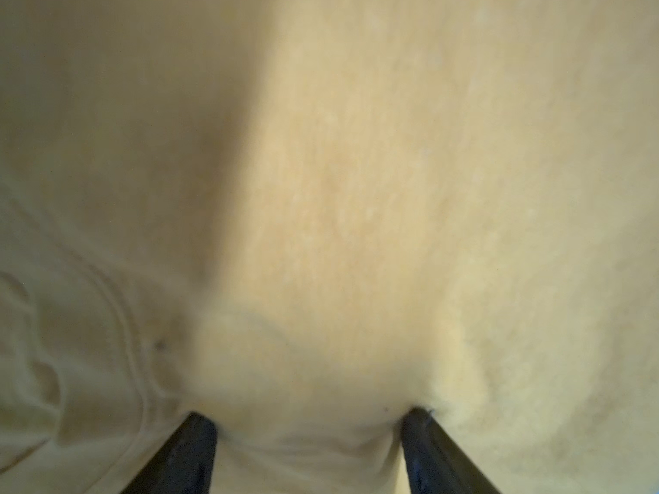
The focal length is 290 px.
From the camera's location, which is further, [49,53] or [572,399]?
[572,399]

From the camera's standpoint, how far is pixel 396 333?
7.8 centimetres

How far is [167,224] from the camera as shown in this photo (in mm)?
69

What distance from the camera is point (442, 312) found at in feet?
0.25

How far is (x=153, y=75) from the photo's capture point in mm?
60

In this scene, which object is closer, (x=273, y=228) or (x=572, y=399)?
(x=273, y=228)

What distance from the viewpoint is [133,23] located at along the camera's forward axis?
0.06m

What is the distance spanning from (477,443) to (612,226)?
6.7 cm

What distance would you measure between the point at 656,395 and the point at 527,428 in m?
0.04

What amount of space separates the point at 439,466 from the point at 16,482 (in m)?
0.14

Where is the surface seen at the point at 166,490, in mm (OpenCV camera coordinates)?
(-35, 49, 59)

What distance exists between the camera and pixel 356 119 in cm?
5.8

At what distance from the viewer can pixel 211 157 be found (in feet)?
0.21

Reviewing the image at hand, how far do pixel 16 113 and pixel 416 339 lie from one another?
0.11m

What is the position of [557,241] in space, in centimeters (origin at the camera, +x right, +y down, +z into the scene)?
(5.2, -0.1, 7.0)

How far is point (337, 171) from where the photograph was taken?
0.199ft

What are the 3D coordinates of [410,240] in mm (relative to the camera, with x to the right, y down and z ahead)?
(18, -1, 68)

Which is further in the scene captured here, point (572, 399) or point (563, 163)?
point (572, 399)

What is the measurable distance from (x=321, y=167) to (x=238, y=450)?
0.278 feet

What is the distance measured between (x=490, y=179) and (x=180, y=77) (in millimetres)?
68

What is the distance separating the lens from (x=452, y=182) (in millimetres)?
63
